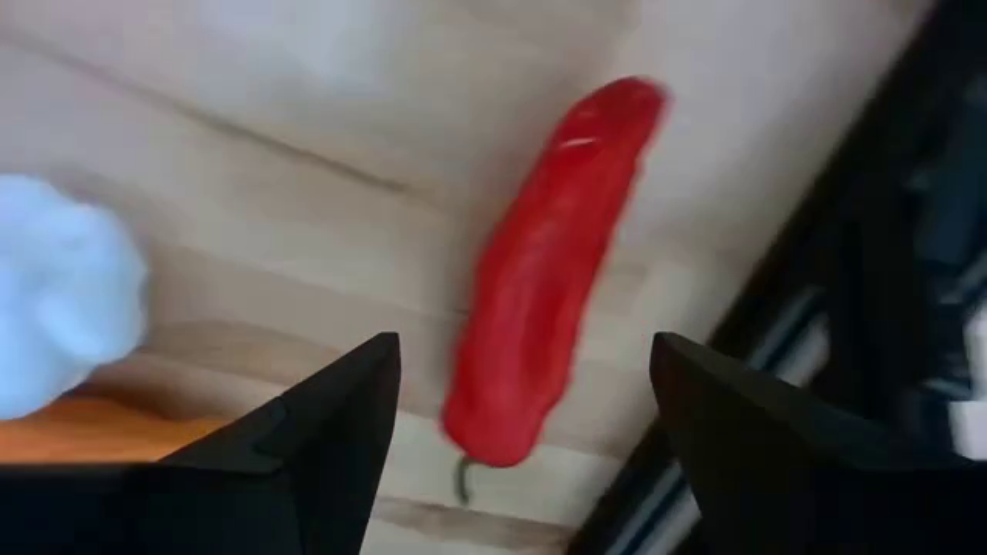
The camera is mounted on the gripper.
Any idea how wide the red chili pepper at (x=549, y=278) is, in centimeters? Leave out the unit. 3.4
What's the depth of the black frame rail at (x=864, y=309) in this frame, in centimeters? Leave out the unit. 14.3
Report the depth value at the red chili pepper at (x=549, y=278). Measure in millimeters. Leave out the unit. 140
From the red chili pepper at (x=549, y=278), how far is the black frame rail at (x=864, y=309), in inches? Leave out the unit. 3.6
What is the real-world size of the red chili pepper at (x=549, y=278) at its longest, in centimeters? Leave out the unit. 11.5
